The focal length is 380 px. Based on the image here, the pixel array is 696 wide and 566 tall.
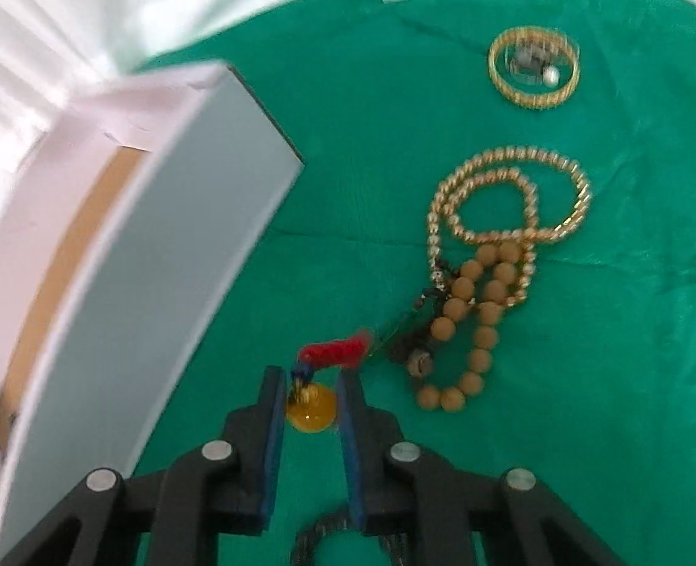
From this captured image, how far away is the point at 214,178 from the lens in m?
0.19

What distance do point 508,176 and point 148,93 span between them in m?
0.24

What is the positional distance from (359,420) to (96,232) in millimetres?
374

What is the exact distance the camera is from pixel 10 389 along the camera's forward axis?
0.32 meters

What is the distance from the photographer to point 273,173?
22.5 centimetres

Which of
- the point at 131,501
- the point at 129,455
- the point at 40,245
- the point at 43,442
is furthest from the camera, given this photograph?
the point at 40,245

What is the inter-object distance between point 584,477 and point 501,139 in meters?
0.19

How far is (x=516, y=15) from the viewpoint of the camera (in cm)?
24.3

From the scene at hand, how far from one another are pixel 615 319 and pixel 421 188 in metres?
0.13

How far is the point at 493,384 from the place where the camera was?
6.66 inches

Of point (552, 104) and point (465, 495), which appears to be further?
point (552, 104)

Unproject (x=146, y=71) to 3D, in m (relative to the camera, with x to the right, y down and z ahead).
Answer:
(-0.295, -0.317, 0.448)

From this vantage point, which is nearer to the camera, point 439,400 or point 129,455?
point 439,400

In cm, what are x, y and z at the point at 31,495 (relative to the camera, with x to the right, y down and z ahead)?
(-17.4, 12.4, 13.4)

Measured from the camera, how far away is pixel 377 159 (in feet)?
0.79

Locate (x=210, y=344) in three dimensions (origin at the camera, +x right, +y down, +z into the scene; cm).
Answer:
(-8.9, 4.1, 23.5)

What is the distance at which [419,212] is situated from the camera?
0.710 ft

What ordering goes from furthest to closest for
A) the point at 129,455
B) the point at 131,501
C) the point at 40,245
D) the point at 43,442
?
the point at 40,245, the point at 129,455, the point at 43,442, the point at 131,501

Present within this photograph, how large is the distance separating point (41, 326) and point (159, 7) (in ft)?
1.46

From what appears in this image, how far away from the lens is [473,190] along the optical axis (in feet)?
0.68

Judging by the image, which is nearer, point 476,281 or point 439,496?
point 439,496

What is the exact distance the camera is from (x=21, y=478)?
0.13m

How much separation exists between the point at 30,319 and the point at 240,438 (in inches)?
17.46
